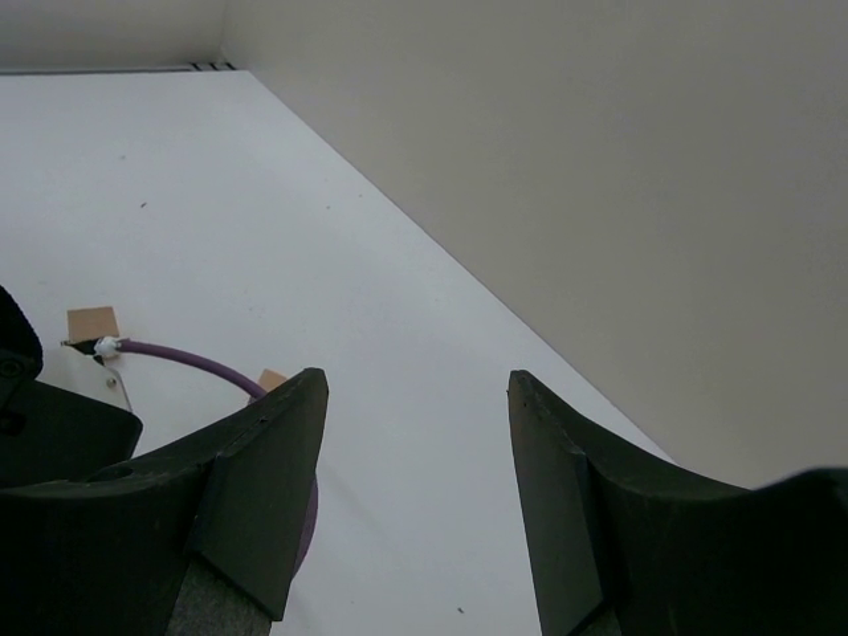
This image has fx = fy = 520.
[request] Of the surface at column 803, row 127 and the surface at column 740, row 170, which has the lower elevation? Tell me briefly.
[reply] It's the surface at column 740, row 170.
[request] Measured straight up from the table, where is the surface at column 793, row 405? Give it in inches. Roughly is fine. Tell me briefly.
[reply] Its height is 6 inches.
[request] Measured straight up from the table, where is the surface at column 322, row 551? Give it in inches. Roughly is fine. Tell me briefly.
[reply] Its height is 0 inches.
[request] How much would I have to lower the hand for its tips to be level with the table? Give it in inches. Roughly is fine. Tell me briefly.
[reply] I'd estimate 11 inches.
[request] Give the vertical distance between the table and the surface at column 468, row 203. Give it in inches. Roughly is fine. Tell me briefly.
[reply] It's 3 inches up.
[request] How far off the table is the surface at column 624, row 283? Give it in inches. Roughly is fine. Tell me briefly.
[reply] Its height is 5 inches.
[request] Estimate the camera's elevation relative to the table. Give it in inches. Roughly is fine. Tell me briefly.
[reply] The camera is at 15 inches.
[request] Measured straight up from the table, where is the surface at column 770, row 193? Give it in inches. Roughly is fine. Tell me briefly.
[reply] Its height is 12 inches.
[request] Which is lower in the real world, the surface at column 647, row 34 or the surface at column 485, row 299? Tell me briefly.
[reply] The surface at column 485, row 299 is lower.
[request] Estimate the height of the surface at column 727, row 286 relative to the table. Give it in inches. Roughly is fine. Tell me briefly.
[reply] Its height is 8 inches.
